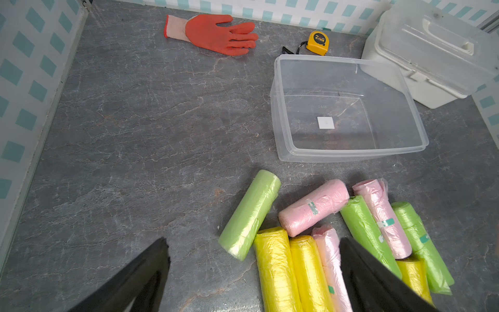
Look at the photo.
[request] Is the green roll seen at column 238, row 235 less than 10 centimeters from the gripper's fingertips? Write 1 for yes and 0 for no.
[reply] 0
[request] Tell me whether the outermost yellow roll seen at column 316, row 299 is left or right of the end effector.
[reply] I'm going with right.
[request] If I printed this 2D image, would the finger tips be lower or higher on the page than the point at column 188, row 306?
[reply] The finger tips are higher in the 2D image.
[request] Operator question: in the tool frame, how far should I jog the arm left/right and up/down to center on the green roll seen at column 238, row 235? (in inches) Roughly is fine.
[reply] Go 1 inch left and 6 inches down.
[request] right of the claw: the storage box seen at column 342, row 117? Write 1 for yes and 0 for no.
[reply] 1
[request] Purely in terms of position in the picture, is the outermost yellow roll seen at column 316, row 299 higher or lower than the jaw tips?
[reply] The outermost yellow roll seen at column 316, row 299 is lower in the picture.
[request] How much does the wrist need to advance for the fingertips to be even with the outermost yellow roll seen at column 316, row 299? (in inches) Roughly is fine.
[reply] Estimated 3 inches.
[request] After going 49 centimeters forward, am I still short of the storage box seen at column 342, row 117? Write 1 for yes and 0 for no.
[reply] 0
